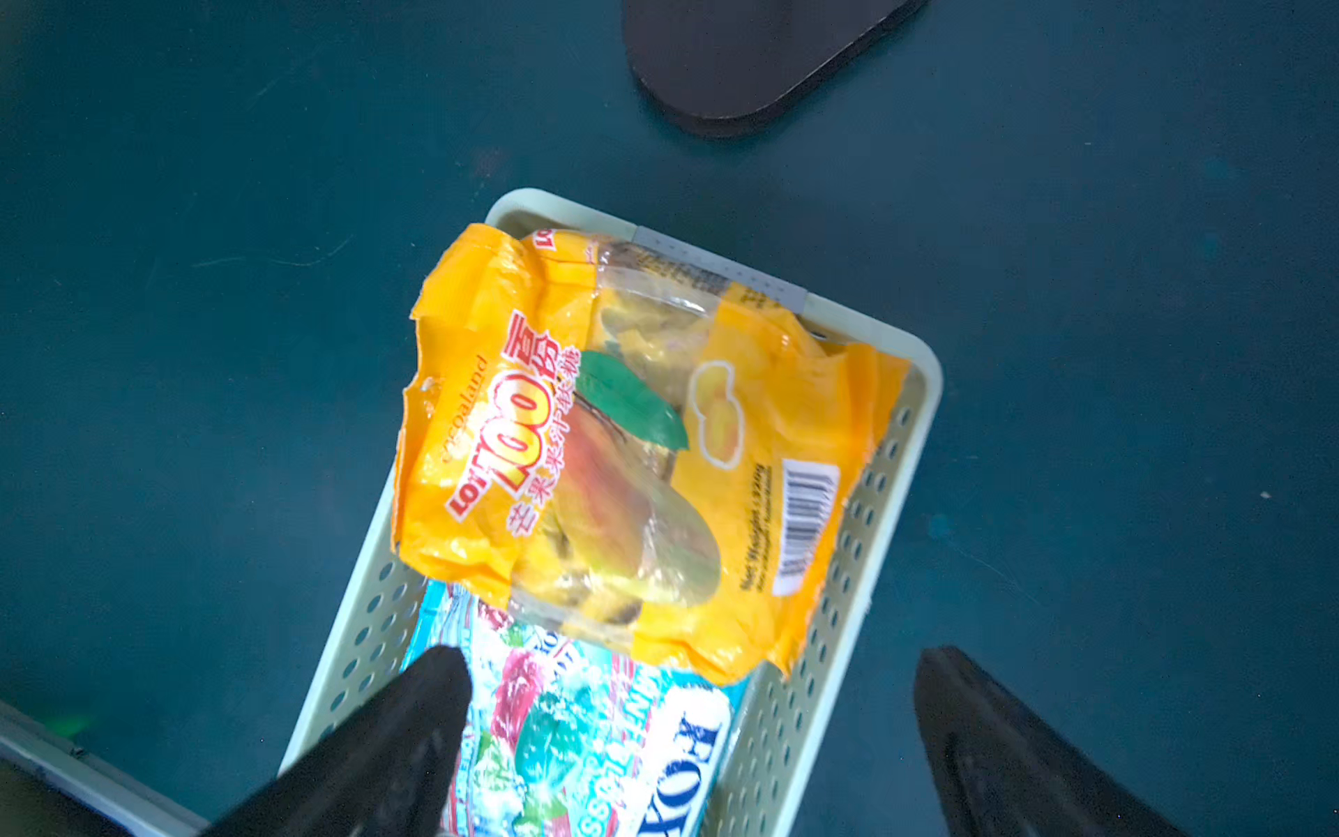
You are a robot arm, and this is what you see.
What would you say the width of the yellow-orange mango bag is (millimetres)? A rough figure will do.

172 mm

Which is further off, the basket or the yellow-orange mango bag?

the basket

